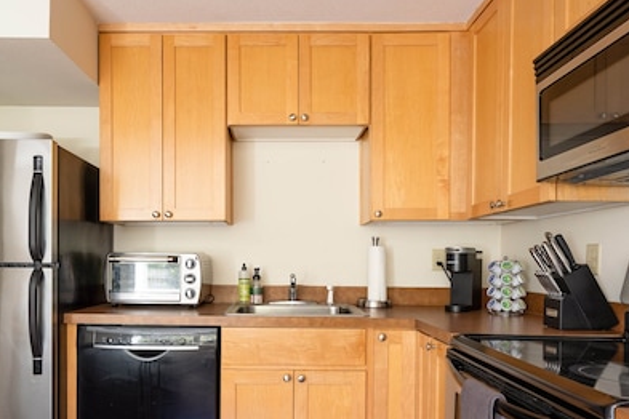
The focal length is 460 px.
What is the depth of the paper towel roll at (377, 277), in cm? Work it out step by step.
Edges: (378, 245), (378, 302)
Physical span across the line of sight ≈ 31.2 cm
Span in pixels = 302 - 245 = 57 px
Depth = focal length · physical span / span in pixels = 460 · 31.2 / 57 = 251.8 cm
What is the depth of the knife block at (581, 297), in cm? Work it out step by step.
Edges: (543, 317), (617, 316)
Physical span across the line of sight ≈ 26.4 cm
Span in pixels = √((617 - 543)² + (317 - 316)²) = 74 px
Depth = focal length · physical span / span in pixels = 460 · 26.4 / 74 = 164.1 cm
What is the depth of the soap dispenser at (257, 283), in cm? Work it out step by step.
Edges: (257, 266), (257, 304)
Physical span across the line of sight ≈ 21.3 cm
Span in pixels = 304 - 266 = 38 px
Depth = focal length · physical span / span in pixels = 460 · 21.3 / 38 = 257.8 cm
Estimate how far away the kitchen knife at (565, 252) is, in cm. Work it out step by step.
Edges: (556, 233), (574, 270)
Physical span across the line of sight ≈ 15.0 cm
Span in pixels = √((574 - 556)² + (270 - 233)²) = 41 px
Depth = focal length · physical span / span in pixels = 460 · 15.0 / 41 = 168.3 cm
